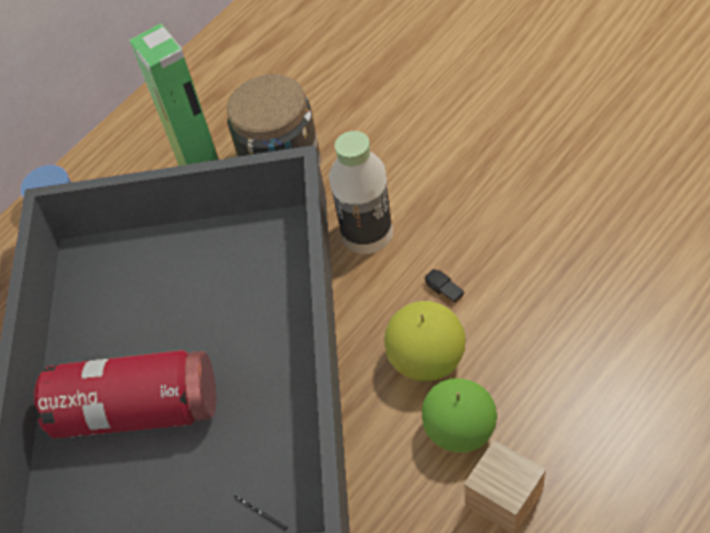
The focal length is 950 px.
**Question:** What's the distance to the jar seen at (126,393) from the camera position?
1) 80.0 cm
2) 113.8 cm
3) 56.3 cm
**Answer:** 1

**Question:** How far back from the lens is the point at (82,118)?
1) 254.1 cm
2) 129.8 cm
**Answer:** 2

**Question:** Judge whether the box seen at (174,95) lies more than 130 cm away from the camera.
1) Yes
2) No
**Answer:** 2

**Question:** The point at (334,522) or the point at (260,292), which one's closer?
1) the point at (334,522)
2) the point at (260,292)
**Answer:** 1

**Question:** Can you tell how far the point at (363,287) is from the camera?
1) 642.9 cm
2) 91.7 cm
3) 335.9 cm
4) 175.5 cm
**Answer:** 2

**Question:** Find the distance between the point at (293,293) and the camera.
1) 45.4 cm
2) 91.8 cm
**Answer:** 2

